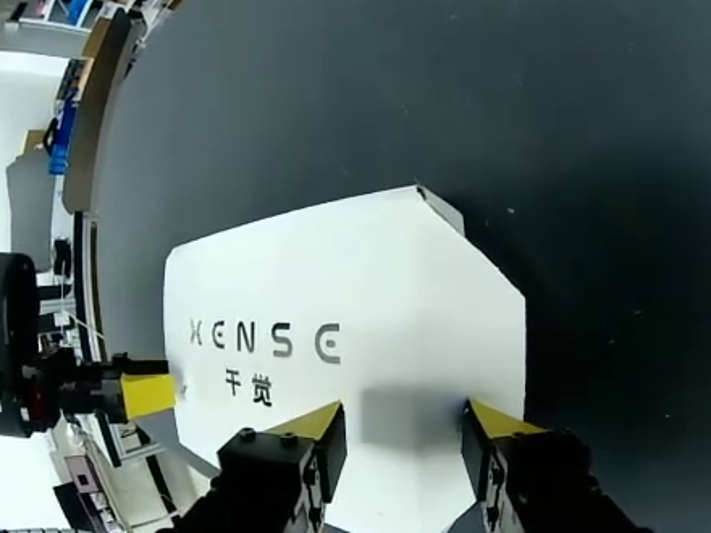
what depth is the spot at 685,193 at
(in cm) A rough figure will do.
Somewhere near 8 cm.
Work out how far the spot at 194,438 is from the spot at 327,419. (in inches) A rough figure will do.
It's about 7 in.
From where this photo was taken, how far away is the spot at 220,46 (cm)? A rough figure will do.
Around 28 cm.
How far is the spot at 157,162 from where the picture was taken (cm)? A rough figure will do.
It's about 34 cm away.
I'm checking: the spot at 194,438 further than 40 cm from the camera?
no
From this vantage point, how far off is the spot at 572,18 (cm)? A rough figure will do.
11 cm.
